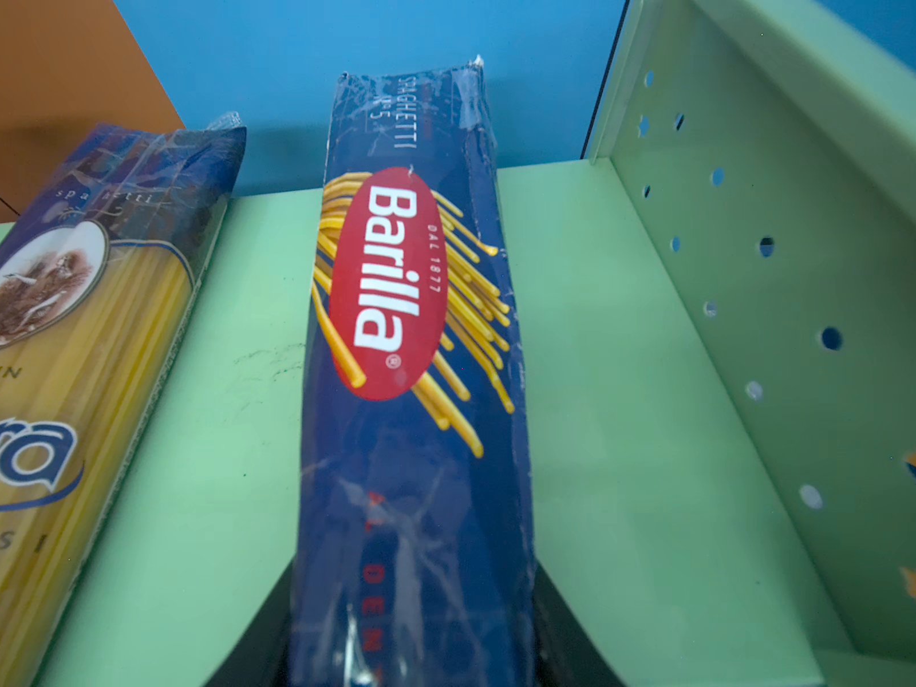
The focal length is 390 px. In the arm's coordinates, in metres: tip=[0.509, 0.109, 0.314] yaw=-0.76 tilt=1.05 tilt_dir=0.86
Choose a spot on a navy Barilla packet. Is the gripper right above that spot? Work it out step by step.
Navy Barilla packet: at (407, 332)
Spot straight below the gripper: (415, 552)
Offset right in the image ≈ 0.002 m
Offset up in the image ≈ 0.035 m
Image right, in the arm's axes = (cos(yaw), sin(yaw)) = (cos(-0.76), sin(-0.76)) = (0.725, -0.689)
Image up, in the arm's axes = (-sin(yaw), cos(yaw)) = (0.689, 0.725)
Move = offset right × image right + offset up × image up = 0.002 × (0.725, -0.689) + 0.035 × (0.689, 0.725) = (0.026, 0.024) m
Target = tip + move = (0.509, 0.109) + (0.026, 0.024) = (0.535, 0.133) m
Length of the move = √(0.026² + 0.024²) = 0.035 m
Lined up (within 0.02 m)? 0.035 ≥ 0.02, so no
